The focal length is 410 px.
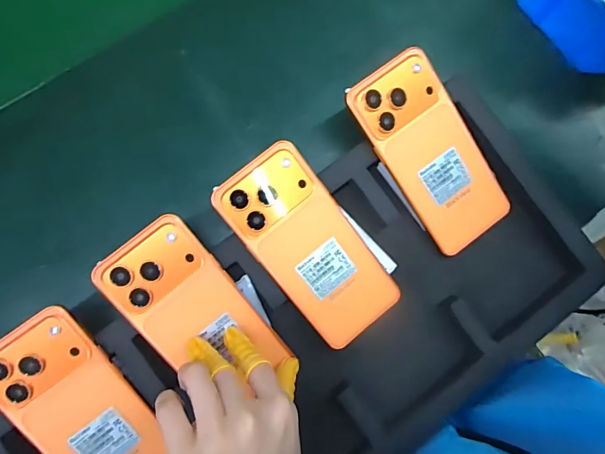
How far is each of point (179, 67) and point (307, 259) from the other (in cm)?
20.7

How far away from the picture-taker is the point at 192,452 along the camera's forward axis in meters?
0.228

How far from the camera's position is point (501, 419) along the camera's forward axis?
0.306m

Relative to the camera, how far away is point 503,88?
1.387ft

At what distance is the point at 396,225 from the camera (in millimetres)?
357

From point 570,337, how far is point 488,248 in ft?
1.846

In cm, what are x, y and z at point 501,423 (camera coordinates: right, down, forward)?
(15.2, 15.0, 30.4)

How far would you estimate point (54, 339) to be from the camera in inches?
11.62

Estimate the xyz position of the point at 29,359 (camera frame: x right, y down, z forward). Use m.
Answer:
(-0.193, 0.095, 0.292)

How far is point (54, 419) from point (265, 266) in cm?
18.8

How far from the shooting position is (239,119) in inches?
14.85

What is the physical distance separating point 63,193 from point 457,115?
0.339 metres

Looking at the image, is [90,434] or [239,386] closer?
[239,386]

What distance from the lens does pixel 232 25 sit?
1.248 ft

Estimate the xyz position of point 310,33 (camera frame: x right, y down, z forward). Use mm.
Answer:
(9, -178, 394)

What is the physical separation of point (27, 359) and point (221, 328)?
13.5cm

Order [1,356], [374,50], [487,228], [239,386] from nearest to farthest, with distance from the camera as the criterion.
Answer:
[239,386] < [1,356] < [487,228] < [374,50]

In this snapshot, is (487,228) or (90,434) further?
(487,228)

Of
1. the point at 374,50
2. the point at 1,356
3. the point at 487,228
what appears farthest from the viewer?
the point at 374,50

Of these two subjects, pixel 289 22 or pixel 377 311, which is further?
pixel 289 22

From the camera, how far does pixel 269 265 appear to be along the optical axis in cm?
32.4

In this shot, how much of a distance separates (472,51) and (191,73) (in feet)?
0.893

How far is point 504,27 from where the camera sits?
1.345 feet
